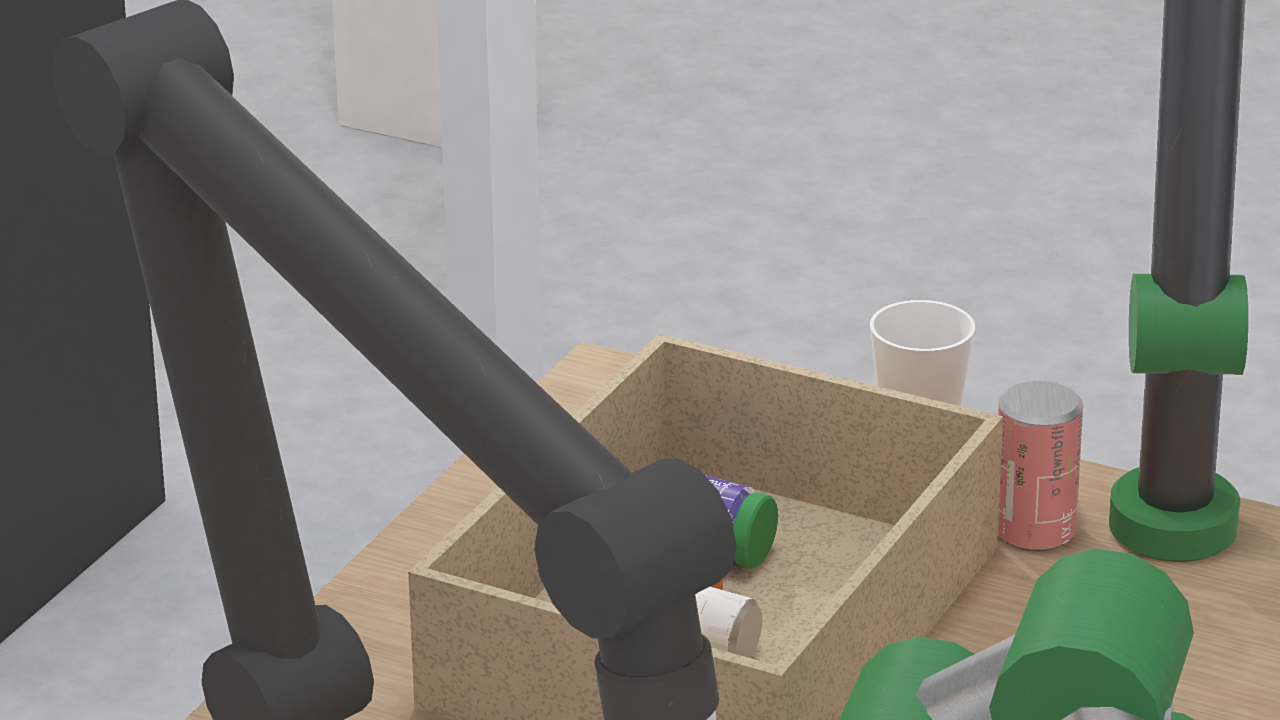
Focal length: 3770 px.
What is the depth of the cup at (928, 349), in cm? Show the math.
Actual size ≈ 8.0 cm
Edges: (872, 340), (969, 357)
Size in the image = √((969 − 872)² + (357 − 340)²) = 98 px
Depth = focal length × actual size ÷ size in the image = 3770 × 8.0 ÷ 98 = 307.8 cm
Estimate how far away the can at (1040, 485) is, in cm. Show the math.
Actual size ≈ 13.4 cm
Edges: (1040, 381), (1040, 550)
Size in the image = 550 − 381 = 169 px
Depth = focal length × actual size ÷ size in the image = 3770 × 13.4 ÷ 169 = 298.9 cm
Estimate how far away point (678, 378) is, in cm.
304.7
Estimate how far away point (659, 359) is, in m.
3.04
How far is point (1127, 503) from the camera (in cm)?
297.6
